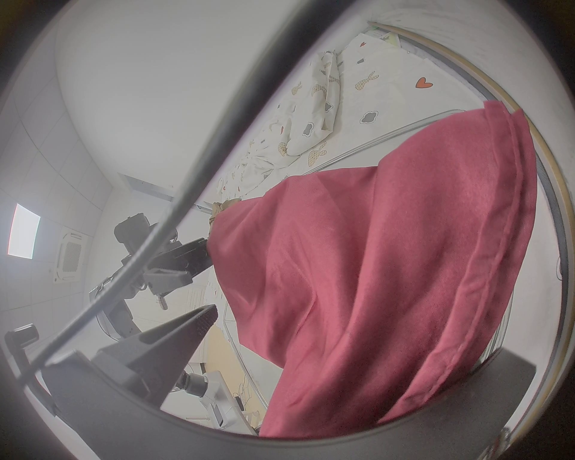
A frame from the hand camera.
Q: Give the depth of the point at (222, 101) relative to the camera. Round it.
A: Somewhere near 85 cm.
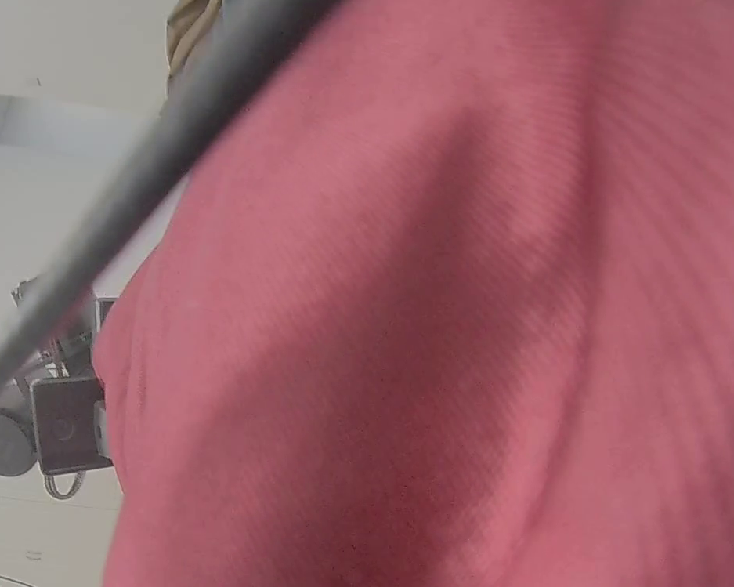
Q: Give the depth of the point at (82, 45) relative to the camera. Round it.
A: Somewhere near 136 cm.
